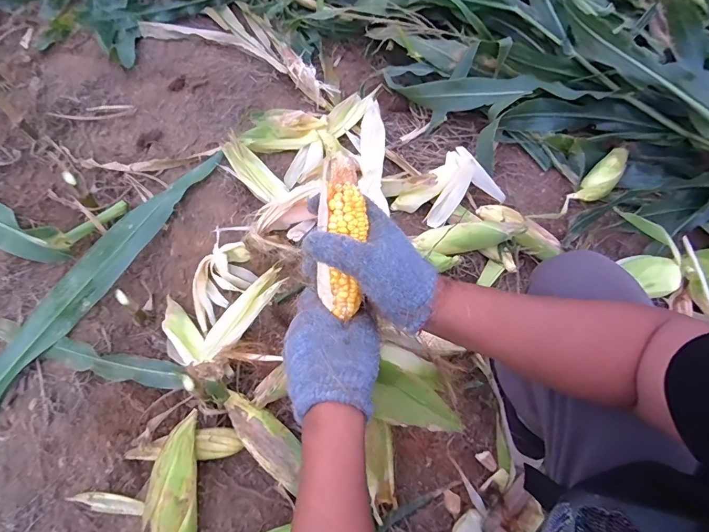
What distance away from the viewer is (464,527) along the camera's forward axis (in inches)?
26.44

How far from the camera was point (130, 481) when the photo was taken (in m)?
0.726

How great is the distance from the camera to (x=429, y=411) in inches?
16.17

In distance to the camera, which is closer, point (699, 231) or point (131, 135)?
point (699, 231)

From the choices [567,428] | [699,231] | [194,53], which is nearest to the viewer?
[567,428]

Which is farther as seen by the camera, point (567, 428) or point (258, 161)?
point (258, 161)

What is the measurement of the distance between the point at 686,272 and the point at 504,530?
27.90 inches

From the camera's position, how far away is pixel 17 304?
2.851 ft

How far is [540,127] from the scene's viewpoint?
1.059m

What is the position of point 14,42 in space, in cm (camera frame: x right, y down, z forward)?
(-113.1, -74.6, 132.9)

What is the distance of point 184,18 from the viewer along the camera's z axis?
141.7cm

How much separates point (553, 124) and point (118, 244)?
1.151m

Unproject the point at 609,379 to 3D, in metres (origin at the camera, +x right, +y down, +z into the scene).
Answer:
(0.224, 0.100, 0.341)

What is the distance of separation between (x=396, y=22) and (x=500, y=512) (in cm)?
125.4

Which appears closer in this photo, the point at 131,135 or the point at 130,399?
the point at 130,399

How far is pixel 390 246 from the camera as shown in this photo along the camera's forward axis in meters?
0.349

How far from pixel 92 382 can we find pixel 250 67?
1056 mm

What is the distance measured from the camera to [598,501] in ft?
0.922

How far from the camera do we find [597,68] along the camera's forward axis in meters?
1.003

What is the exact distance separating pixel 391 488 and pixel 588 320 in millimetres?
523

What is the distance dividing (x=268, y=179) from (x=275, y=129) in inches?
7.38

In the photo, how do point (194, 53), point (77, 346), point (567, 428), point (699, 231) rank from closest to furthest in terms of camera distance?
point (567, 428) → point (77, 346) → point (699, 231) → point (194, 53)

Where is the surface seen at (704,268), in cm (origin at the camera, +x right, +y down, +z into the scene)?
(80.3, 0.6, 87.6)
